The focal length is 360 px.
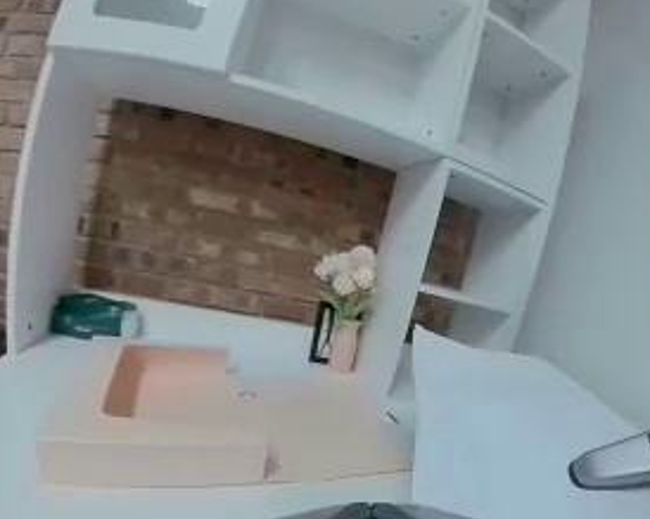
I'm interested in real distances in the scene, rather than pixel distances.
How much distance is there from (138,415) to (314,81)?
765 millimetres

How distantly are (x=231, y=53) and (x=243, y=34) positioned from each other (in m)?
0.10

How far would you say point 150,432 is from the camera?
32.9cm

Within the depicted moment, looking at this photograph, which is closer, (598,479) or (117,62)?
(598,479)

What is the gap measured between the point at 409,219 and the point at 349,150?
209mm

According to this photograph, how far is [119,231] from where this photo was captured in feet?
2.71

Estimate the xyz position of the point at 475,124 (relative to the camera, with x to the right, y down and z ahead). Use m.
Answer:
(0.394, -0.378, 0.910)

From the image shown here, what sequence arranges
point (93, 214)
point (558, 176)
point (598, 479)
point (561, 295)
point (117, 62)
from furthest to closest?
point (561, 295), point (93, 214), point (558, 176), point (117, 62), point (598, 479)

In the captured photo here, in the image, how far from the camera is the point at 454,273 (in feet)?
3.28

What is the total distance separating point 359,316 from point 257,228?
1.088 feet

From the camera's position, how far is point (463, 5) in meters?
0.64

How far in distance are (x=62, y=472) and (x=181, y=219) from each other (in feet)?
2.15

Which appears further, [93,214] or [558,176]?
[93,214]

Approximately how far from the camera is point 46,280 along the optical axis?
622 millimetres

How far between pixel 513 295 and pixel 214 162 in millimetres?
767

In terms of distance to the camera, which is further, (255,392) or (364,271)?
(364,271)

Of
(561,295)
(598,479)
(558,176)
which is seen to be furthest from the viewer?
(561,295)

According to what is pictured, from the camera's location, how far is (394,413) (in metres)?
0.64

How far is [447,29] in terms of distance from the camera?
72.9 cm

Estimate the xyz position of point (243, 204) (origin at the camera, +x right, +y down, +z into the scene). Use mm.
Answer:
(-199, -135, 885)

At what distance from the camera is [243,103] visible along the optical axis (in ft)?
2.14

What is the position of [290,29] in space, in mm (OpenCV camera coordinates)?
(-88, -539, 798)

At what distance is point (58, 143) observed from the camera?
58.3 centimetres
